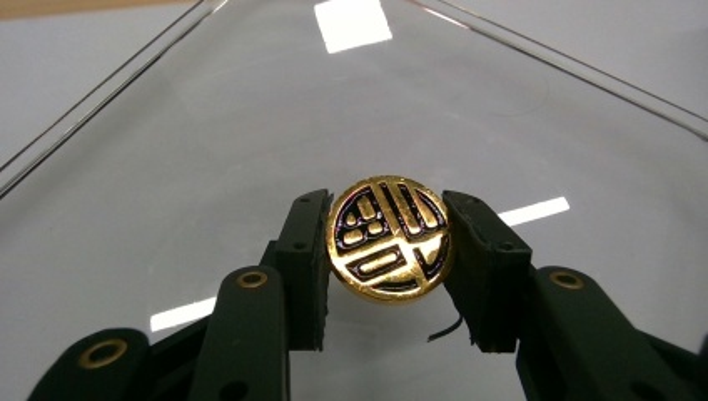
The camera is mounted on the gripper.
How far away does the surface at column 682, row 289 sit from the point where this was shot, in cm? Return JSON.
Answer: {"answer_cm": 15.8}
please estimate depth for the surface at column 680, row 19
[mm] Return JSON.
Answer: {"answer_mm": 229}
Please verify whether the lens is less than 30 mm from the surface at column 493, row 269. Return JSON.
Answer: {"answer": false}
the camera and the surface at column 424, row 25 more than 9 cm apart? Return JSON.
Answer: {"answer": true}
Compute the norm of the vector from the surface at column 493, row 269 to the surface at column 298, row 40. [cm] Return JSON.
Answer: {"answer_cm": 17.0}
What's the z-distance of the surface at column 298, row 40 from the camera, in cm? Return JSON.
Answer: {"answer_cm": 19.7}
